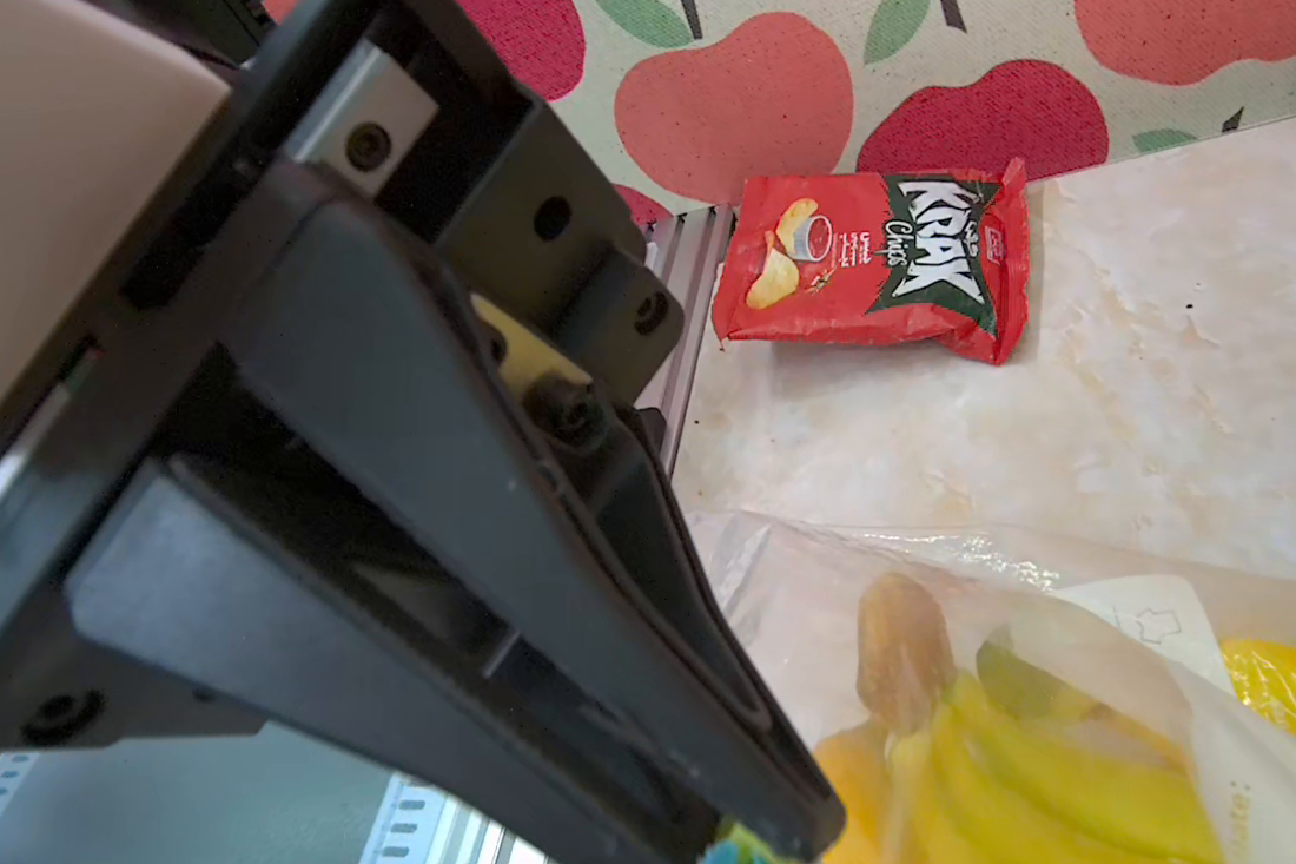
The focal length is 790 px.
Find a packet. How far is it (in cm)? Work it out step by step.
Position in the image: (868, 259)
Edge pixels: (727, 253), (1029, 261)
Apparent size = √((1029 − 727)² + (261 − 253)²) = 302 px
True size ≈ 19.0 cm
Depth = focal length × true size ÷ apparent size = 790 × 19.0 ÷ 302 = 49.7 cm
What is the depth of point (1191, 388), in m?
0.40
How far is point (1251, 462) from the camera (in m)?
0.36
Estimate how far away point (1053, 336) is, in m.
0.45
